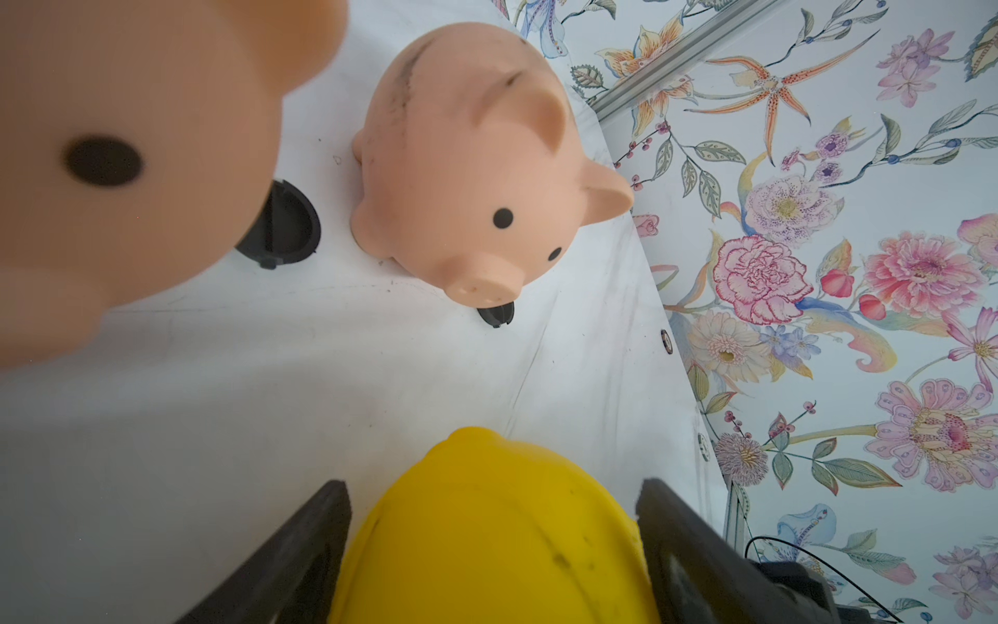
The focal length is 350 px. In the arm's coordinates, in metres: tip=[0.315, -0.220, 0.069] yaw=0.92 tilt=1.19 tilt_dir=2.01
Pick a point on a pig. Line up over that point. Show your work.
Pig: pixel (143, 89)
Where the gripper would land: (363, 504)
Gap right in the image ≈ -0.091 m
Gap up in the image ≈ 0.044 m
Image right, in the arm's axes = (cos(yaw), sin(yaw)) = (cos(0.92), sin(0.92)) = (0.606, 0.796)
Image up, in the arm's axes = (-sin(yaw), cos(yaw)) = (-0.796, 0.606)
Move = gap right * image right + gap up * image up = -0.091 * (0.606, 0.796) + 0.044 * (-0.796, 0.606) = (-0.090, -0.046) m
Target = tip + move = (0.315, -0.220) + (-0.090, -0.046) = (0.225, -0.266) m
Length of the move = sqrt((-0.090)^2 + (-0.046)^2) = 0.101 m
Lined up to begin with (within 0.02 m)? 0.101 >= 0.02, so no
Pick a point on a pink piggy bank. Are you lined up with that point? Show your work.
Pink piggy bank: pixel (483, 183)
Where the gripper would land: (363, 504)
Gap right in the image ≈ -0.017 m (measured parallel to the ground, though from here the point appears right of the landing spot)
Gap up in the image ≈ 0.092 m
Image right, in the arm's axes = (cos(yaw), sin(yaw)) = (cos(0.92), sin(0.92)) = (0.606, 0.796)
Image up, in the arm's axes = (-sin(yaw), cos(yaw)) = (-0.796, 0.606)
Move = gap right * image right + gap up * image up = -0.017 * (0.606, 0.796) + 0.092 * (-0.796, 0.606) = (-0.084, 0.042) m
Target = tip + move = (0.315, -0.220) + (-0.084, 0.042) = (0.231, -0.178) m
Length of the move = sqrt((-0.084)^2 + 0.042^2) = 0.094 m
Lined up (within 0.02 m)? 0.094 >= 0.02, so no
